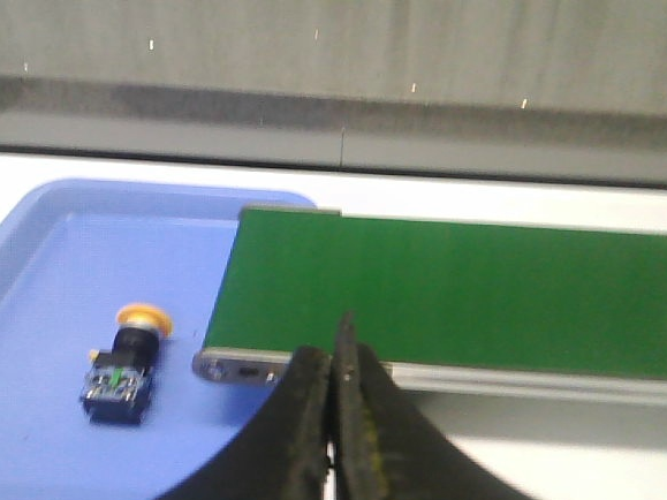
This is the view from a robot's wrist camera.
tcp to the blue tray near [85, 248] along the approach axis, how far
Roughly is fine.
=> around 37 cm
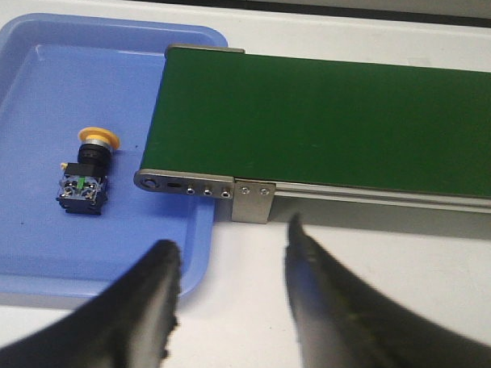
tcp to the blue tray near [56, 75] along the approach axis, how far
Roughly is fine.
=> around 38 cm
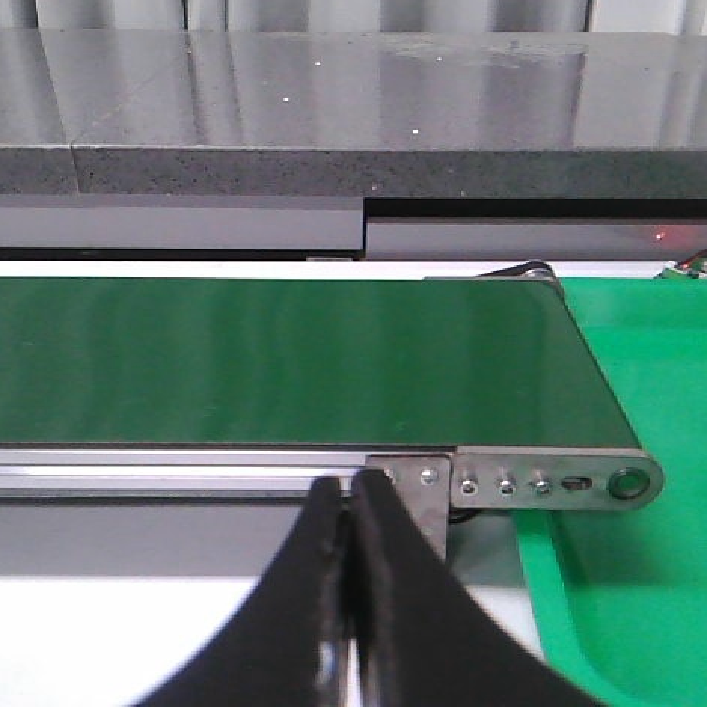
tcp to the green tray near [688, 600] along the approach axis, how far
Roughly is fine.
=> around 15 cm
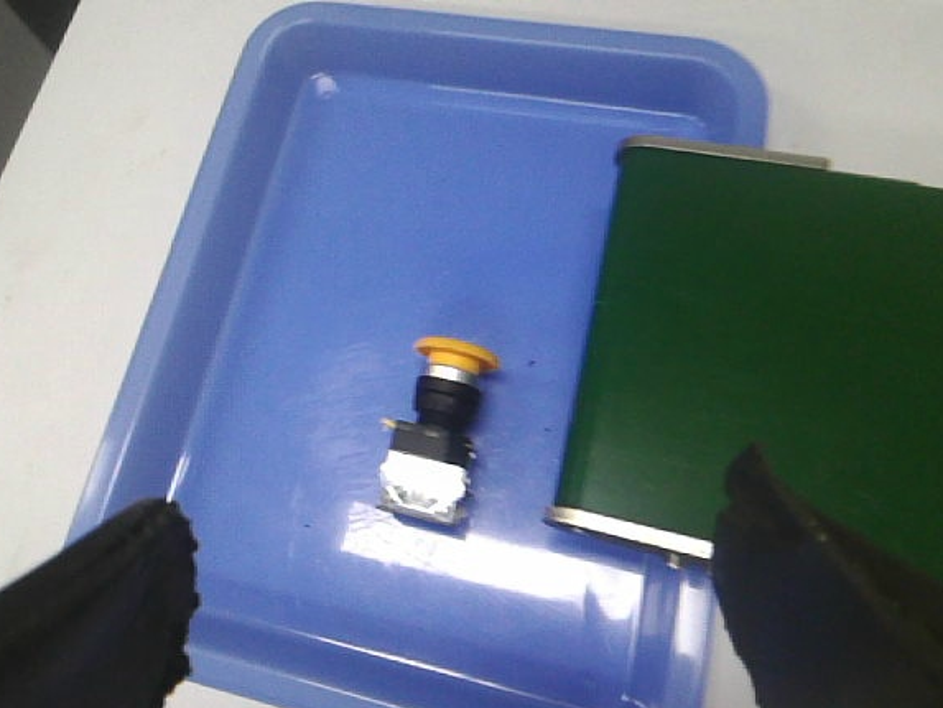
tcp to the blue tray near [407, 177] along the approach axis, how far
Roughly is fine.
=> around 33 cm
